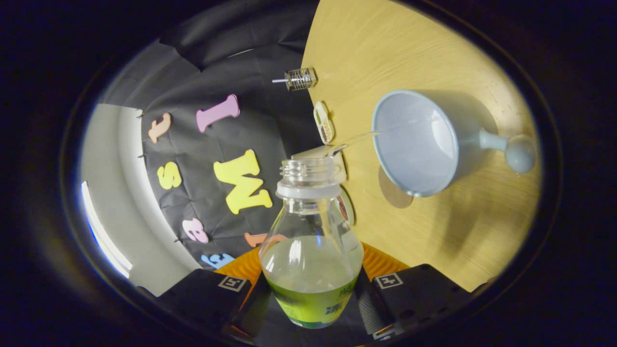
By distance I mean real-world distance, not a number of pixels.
The distance of the spot at [314, 120] from the spot at [338, 73] is about 0.381m.
The spot at [355, 101] appears at a camera distance of 0.320m.
Along the optical axis, the spot at [314, 120] is offset behind the spot at [386, 240] by 0.323m.
Measured from the camera, the spot at [206, 130] is 0.682m away.
